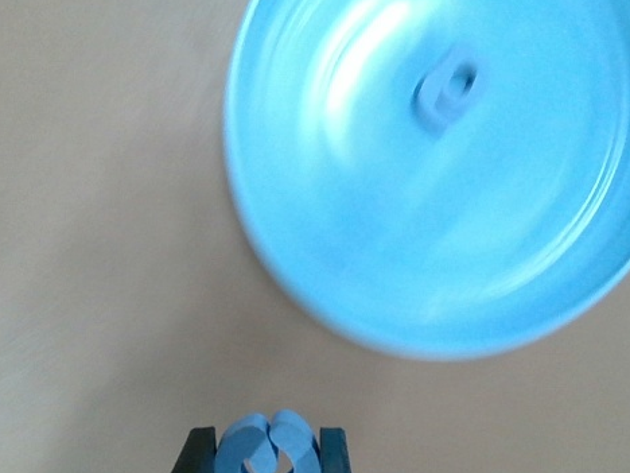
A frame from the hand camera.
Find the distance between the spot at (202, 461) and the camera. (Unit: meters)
about 0.134m
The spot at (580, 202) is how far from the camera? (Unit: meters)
about 0.242m
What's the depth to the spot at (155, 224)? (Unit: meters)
about 0.228m
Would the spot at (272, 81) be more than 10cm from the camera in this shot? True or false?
true
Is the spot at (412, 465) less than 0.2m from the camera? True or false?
false
